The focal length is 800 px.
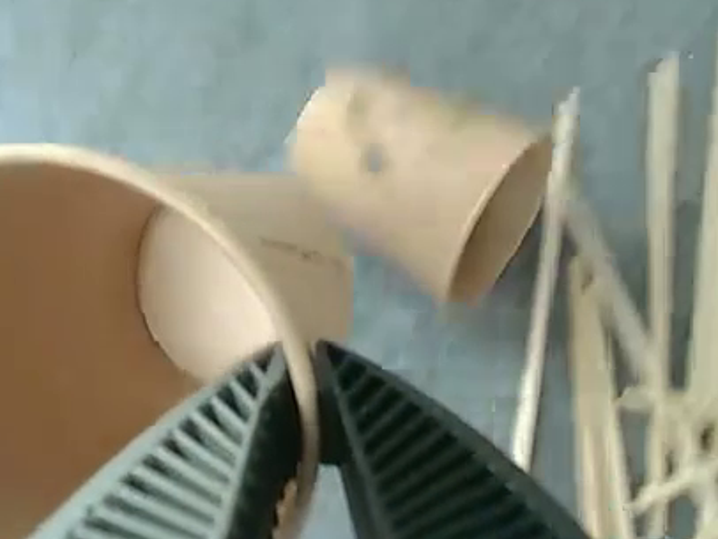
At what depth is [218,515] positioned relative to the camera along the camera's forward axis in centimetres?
9.4

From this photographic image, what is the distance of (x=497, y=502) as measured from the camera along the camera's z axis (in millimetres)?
98

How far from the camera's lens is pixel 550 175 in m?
0.327

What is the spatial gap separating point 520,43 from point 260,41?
11.4cm

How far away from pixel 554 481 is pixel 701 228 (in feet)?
0.371

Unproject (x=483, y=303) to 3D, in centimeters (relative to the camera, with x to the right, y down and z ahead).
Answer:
(5.0, 1.3, 31.9)

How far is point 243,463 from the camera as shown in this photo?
0.337ft

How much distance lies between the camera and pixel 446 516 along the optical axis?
0.314 feet

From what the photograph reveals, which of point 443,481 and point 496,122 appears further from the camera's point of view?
point 496,122

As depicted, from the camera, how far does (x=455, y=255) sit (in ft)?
0.850

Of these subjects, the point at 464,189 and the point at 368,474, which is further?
the point at 464,189

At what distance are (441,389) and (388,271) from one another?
5.2 centimetres

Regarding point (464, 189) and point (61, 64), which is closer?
point (464, 189)

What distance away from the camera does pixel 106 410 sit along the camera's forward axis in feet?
0.635

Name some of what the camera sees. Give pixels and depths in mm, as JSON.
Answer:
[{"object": "paper cup", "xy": [11, 327], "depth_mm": 176}]

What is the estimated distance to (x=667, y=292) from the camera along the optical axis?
30.7 centimetres

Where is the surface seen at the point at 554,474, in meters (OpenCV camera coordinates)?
(0.073, 0.077, 0.302)

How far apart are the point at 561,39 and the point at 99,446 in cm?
25.2
